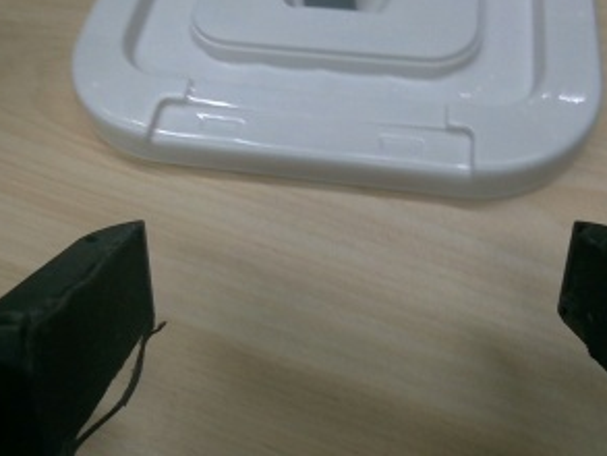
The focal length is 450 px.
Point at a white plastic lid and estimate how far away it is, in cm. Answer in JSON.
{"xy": [334, 92], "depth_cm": 14.4}
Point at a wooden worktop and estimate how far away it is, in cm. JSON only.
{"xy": [313, 309], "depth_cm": 11.9}
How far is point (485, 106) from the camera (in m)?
0.13
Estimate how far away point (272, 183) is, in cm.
13.7
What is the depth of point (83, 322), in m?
0.07
